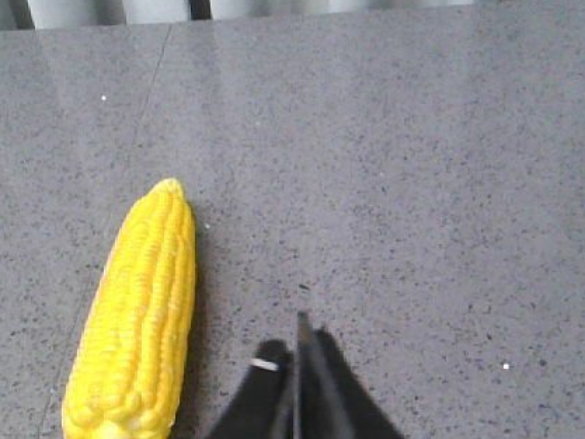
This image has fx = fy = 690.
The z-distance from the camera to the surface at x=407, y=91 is 0.53 m.
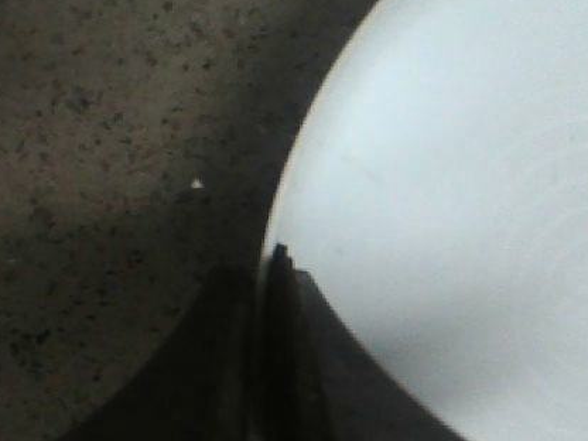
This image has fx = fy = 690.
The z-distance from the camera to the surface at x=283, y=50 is 0.16 m.
